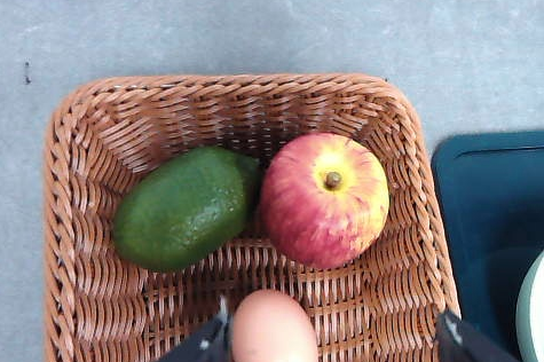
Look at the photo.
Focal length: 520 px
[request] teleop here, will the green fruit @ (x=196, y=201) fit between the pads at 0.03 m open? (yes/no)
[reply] no
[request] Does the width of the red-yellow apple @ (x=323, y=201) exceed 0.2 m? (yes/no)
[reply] no
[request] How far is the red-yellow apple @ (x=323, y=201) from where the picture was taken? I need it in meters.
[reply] 0.26
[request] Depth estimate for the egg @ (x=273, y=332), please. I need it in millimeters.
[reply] 265
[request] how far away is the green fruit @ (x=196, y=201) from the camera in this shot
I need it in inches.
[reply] 10
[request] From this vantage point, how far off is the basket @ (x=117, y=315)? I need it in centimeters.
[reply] 27
